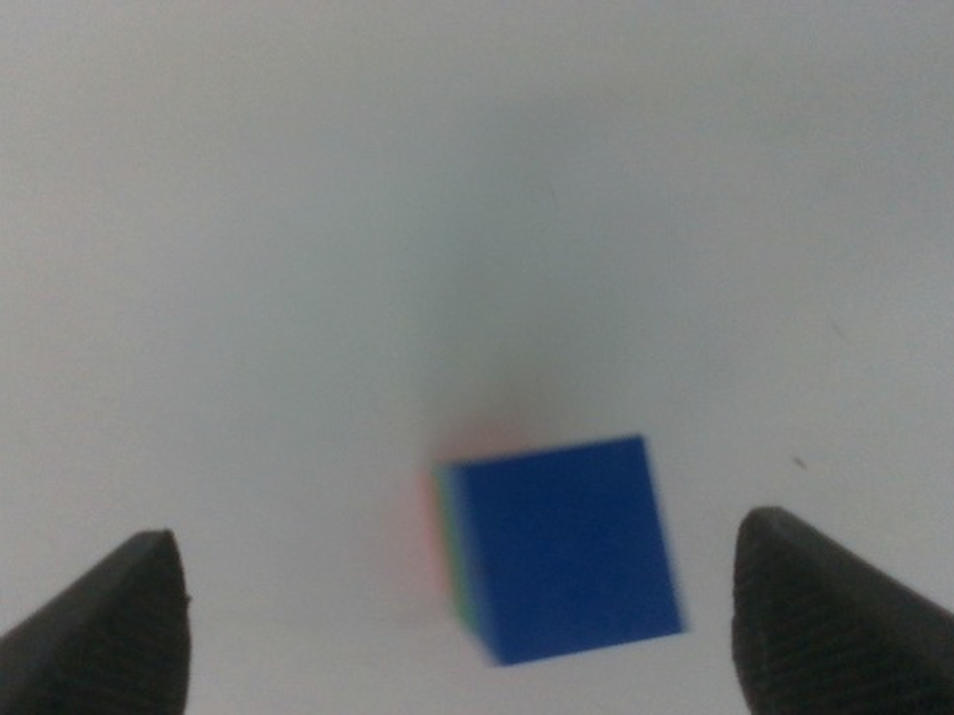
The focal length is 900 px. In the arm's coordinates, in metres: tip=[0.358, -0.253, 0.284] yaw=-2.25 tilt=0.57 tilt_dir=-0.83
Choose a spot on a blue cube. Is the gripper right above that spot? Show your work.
Blue cube: pixel (565, 588)
Where the gripper would land: (408, 544)
Gap right in the image: about 0.040 m
Gap up in the image: about -0.011 m
Image right, in the arm's axes = (cos(yaw), sin(yaw)) = (cos(-2.25), sin(-2.25)) = (-0.628, -0.778)
Image up, in the arm's axes = (-sin(yaw), cos(yaw)) = (0.778, -0.628)
Move = gap right * image right + gap up * image up = 0.040 * (-0.628, -0.778) + (-0.011) * (0.778, -0.628) = (-0.034, -0.024) m
Goal = tip + move = (0.358, -0.253) + (-0.034, -0.024) = (0.324, -0.277) m
Length of the move = sqrt((-0.034)^2 + (-0.024)^2) = 0.042 m
Lined up (within 0.02 m)? 0.042 >= 0.02, so no
